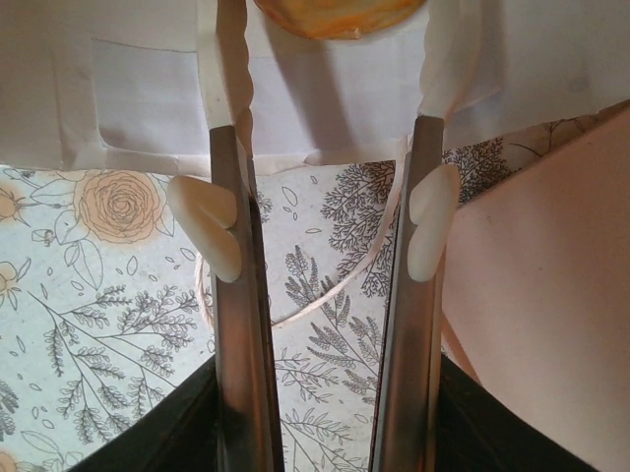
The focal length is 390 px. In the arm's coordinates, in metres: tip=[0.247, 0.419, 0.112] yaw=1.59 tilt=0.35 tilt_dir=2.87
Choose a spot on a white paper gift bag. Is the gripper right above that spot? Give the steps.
White paper gift bag: pixel (108, 56)
Where the gripper would land: (301, 277)
Gap right in the picture: about -0.071 m
Gap up in the picture: about 0.094 m
Picture right, in the arm's axes = (cos(yaw), sin(yaw)) = (cos(1.59), sin(1.59)) = (-0.019, 1.000)
Picture up, in the arm's axes = (-sin(yaw), cos(yaw)) = (-1.000, -0.019)
Move = gap right * picture right + gap up * picture up = -0.071 * (-0.019, 1.000) + 0.094 * (-1.000, -0.019) = (-0.093, -0.073) m
New position = tip + move = (0.247, 0.419) + (-0.093, -0.073) = (0.154, 0.346) m
Distance to move = sqrt((-0.093)^2 + (-0.073)^2) = 0.118 m
Lined up (within 0.02 m)? 0.118 >= 0.02, so no
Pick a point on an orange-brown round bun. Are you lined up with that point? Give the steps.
Orange-brown round bun: pixel (309, 19)
Where the gripper would land: (301, 277)
Gap right in the picture: about 0.004 m
Gap up in the picture: about 0.110 m
Picture right, in the arm's axes = (cos(yaw), sin(yaw)) = (cos(1.59), sin(1.59)) = (-0.019, 1.000)
Picture up, in the arm's axes = (-sin(yaw), cos(yaw)) = (-1.000, -0.019)
Move = gap right * picture right + gap up * picture up = 0.004 * (-0.019, 1.000) + 0.110 * (-1.000, -0.019) = (-0.110, 0.002) m
New position = tip + move = (0.247, 0.419) + (-0.110, 0.002) = (0.137, 0.421) m
Distance to move = sqrt((-0.110)^2 + 0.002^2) = 0.110 m
Lined up (within 0.02 m)? 0.110 >= 0.02, so no
